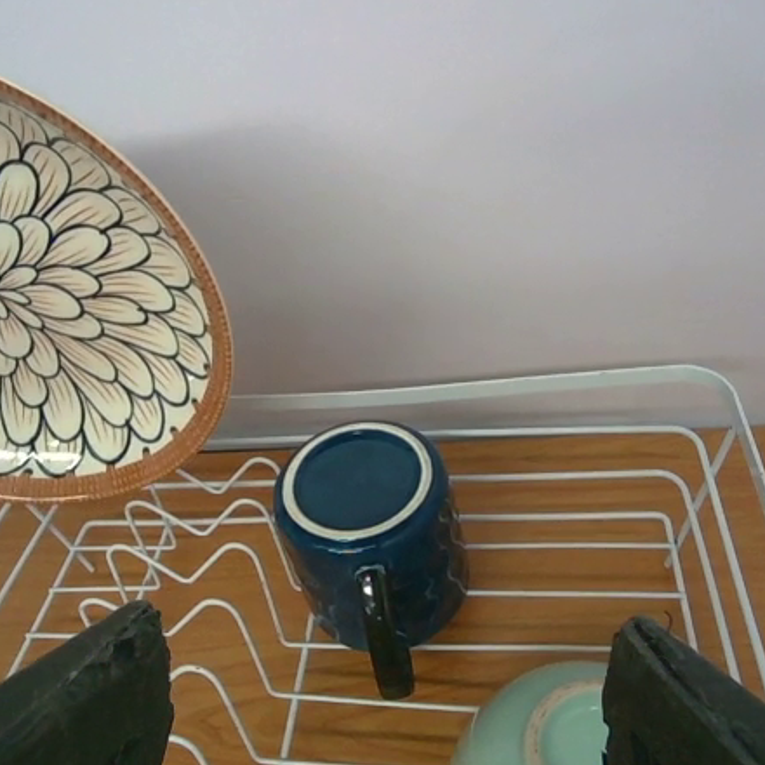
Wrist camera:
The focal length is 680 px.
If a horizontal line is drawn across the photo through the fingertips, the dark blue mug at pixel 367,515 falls above it.
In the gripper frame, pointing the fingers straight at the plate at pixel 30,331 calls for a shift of 0.15 m left and 0.03 m down.
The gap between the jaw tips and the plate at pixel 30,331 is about 0.25 m.
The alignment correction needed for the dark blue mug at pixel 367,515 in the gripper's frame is 0.01 m left and 0.11 m down.
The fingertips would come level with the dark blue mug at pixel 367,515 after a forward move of 0.18 m.
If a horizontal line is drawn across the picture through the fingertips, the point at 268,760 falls below it.
